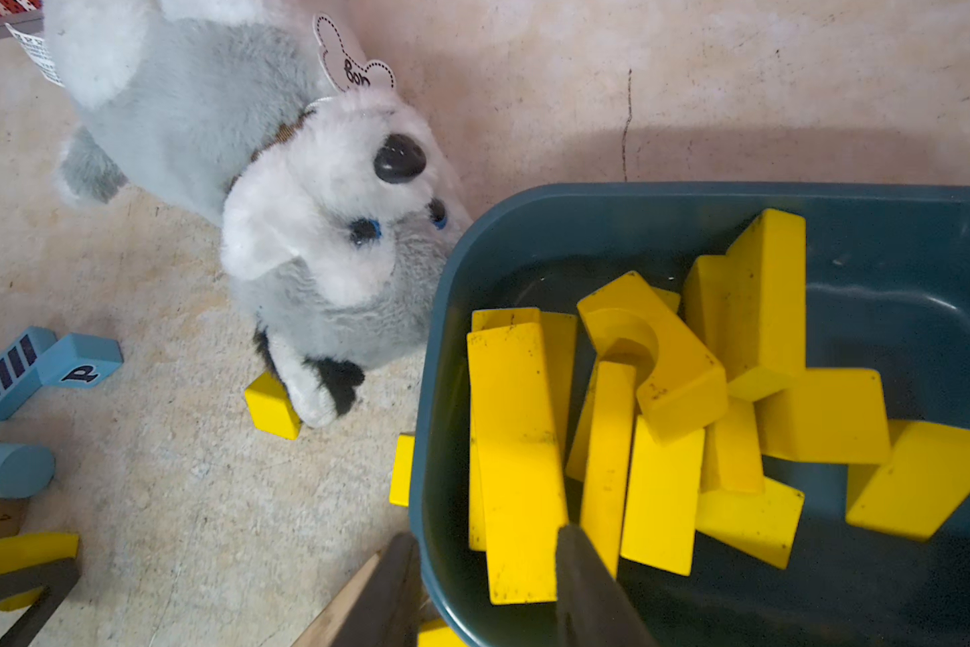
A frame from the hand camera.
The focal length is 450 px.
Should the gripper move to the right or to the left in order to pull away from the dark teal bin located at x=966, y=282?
left
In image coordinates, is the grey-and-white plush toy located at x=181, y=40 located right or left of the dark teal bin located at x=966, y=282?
left
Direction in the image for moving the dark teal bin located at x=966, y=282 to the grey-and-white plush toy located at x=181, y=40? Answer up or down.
up
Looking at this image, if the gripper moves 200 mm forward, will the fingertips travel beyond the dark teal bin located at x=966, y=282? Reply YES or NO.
YES
